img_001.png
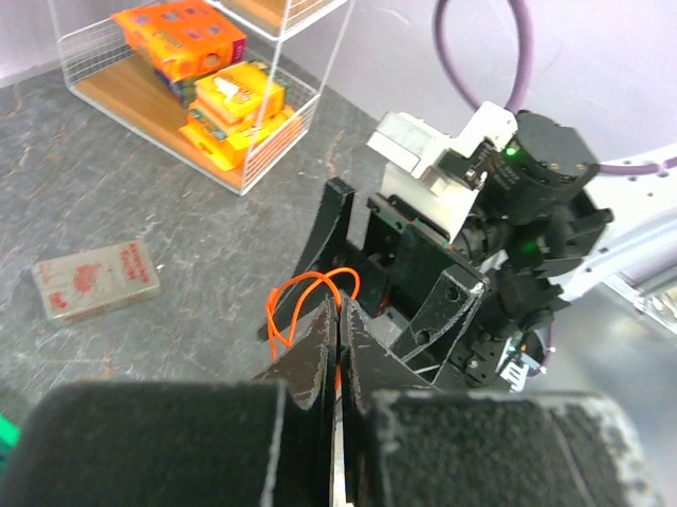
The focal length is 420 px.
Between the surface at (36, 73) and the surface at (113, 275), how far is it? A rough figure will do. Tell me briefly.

They're about 38 centimetres apart.

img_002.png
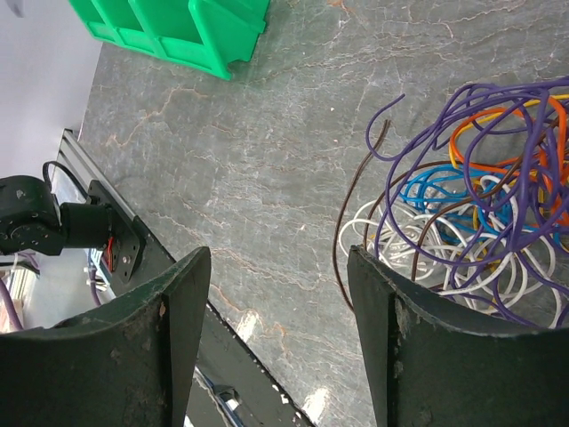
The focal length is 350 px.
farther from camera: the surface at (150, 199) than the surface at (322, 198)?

Yes.

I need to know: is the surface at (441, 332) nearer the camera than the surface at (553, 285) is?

Yes.

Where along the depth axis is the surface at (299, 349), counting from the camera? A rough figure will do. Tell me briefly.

The camera is 28 centimetres from the surface at (299, 349).

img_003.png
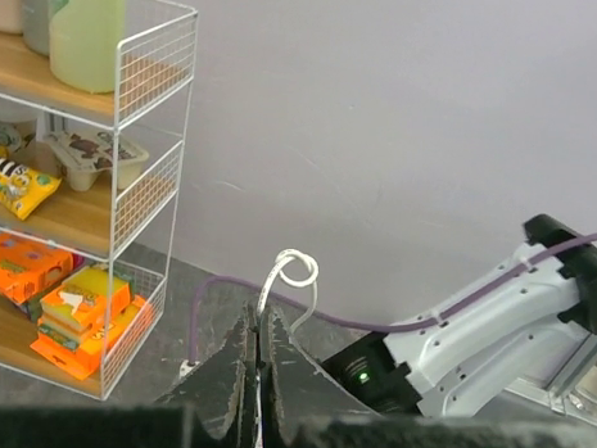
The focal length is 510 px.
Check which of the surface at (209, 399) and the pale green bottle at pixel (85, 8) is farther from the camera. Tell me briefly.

The pale green bottle at pixel (85, 8) sits farther back.

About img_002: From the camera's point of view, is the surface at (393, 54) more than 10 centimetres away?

Yes.

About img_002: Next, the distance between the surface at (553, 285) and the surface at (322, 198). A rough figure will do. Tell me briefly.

15 centimetres or so.

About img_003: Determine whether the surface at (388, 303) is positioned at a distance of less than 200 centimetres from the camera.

Yes.

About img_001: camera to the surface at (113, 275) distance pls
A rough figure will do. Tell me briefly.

I'd say 45 centimetres.

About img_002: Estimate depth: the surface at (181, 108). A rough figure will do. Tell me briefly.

Looks like 41 centimetres.

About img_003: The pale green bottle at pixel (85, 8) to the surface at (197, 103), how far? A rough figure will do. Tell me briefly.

39 centimetres

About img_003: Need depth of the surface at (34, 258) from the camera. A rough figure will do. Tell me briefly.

That's 69 centimetres.

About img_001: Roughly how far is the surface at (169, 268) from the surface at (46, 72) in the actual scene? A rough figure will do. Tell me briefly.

Looks like 38 centimetres.

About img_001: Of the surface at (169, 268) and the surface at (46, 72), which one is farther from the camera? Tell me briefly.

The farther one is the surface at (46, 72).

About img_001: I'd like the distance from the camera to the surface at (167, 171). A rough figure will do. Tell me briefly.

The camera is 58 centimetres from the surface at (167, 171).

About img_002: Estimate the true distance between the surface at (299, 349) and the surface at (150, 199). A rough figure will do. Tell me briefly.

Roughly 28 centimetres in a straight line.

